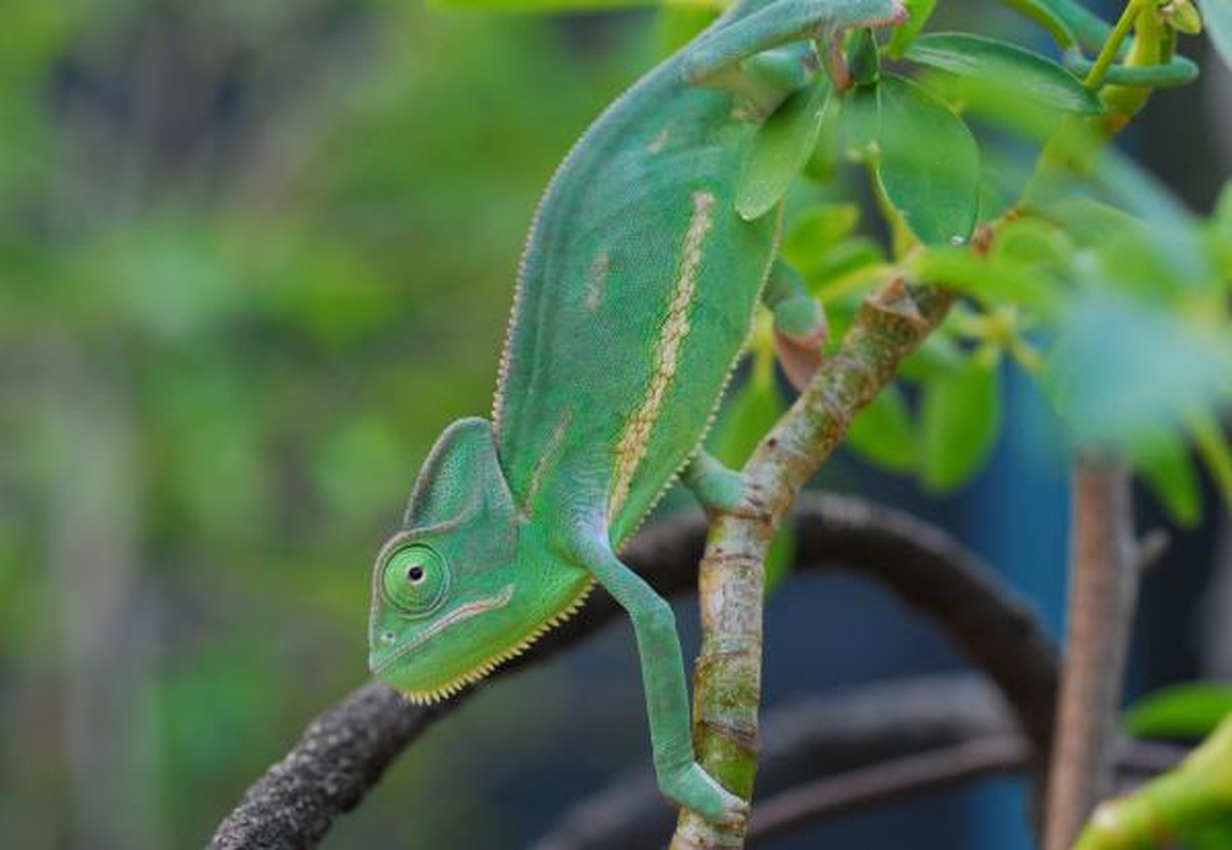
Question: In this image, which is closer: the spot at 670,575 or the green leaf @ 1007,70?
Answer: The green leaf @ 1007,70.

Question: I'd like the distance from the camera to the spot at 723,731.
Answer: 44.9cm.

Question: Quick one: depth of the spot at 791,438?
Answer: 48.0cm.

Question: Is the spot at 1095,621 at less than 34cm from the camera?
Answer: No.

